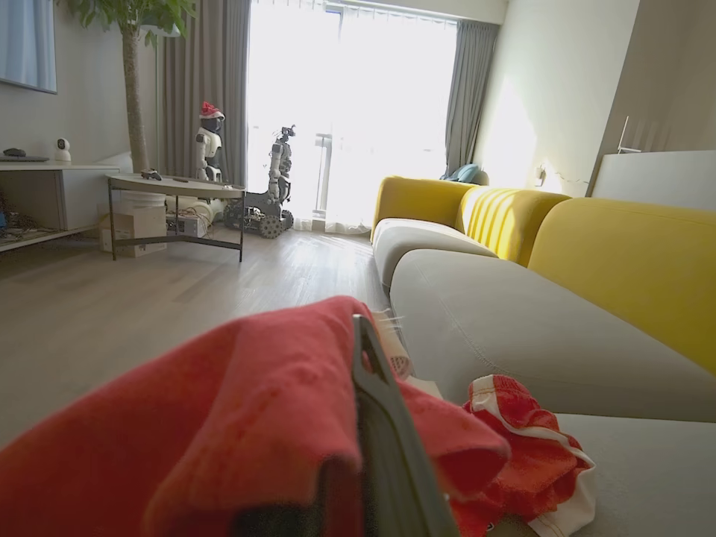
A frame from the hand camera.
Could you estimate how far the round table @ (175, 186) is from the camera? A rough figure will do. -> 215 cm
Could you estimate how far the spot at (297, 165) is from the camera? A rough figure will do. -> 411 cm
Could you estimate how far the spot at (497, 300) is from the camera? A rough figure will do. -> 106 cm
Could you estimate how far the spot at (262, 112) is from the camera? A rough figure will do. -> 397 cm
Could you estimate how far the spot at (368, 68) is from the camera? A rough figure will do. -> 395 cm
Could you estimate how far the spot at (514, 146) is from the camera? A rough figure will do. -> 306 cm
